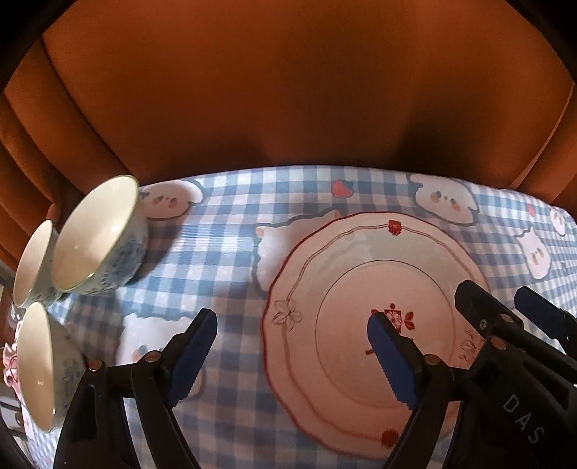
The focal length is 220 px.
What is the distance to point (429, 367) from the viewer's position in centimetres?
6.2

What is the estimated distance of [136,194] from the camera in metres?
0.14

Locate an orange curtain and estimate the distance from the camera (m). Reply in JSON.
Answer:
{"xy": [289, 90], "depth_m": 0.161}

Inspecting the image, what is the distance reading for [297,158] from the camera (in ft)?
0.78

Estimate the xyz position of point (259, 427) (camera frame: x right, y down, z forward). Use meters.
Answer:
(-0.022, 0.123, 0.119)

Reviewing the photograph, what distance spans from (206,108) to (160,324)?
205 mm

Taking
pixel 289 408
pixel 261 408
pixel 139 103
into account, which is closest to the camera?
pixel 289 408

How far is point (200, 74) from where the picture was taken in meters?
0.14

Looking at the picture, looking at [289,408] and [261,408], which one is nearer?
[289,408]

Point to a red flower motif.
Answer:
(393, 319)

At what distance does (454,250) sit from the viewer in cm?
14.3

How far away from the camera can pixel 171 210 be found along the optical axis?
0.22 m

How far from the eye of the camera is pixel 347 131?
0.660 feet

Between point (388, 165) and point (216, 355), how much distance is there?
0.27m

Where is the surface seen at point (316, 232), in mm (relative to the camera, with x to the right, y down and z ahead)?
(18, -14, 158)

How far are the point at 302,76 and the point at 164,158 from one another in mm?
185

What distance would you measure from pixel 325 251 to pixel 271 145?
0.463 ft

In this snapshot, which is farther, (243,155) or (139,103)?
(243,155)

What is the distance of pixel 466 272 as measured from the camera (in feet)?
0.44
